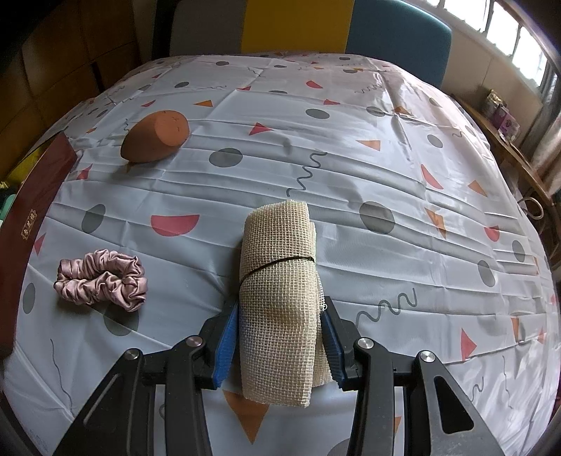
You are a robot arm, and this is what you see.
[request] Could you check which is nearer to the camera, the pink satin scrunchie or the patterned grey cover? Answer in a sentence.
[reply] The pink satin scrunchie is in front.
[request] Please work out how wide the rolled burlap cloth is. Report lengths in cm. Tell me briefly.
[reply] About 4 cm across.
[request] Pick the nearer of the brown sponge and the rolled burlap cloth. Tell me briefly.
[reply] The rolled burlap cloth, by the look of it.
